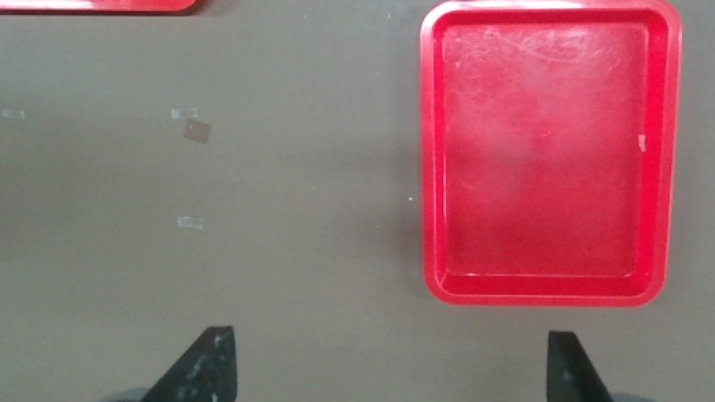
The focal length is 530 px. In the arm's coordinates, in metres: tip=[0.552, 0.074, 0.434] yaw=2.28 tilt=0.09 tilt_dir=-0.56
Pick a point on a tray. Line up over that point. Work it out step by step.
Tray: pixel (552, 95)
Where the gripper would land: (450, 147)
Error right in the image ≈ 0.111 m
Error up in the image ≈ 0.056 m
Image right, in the arm's axes = (cos(yaw), sin(yaw)) = (cos(2.28), sin(2.28)) = (-0.651, 0.759)
Image up, in the arm's axes = (-sin(yaw), cos(yaw)) = (-0.759, -0.651)
Move = error right * image right + error up * image up = 0.111 * (-0.651, 0.759) + 0.056 * (-0.759, -0.651) = (-0.115, 0.048) m
Target = tip + move = (0.552, 0.074) + (-0.115, 0.048) = (0.437, 0.122) m
Distance to move = sqrt((-0.115)^2 + 0.048^2) = 0.125 m
Already lined up (within 0.02 m)? 0.125 >= 0.02, so no
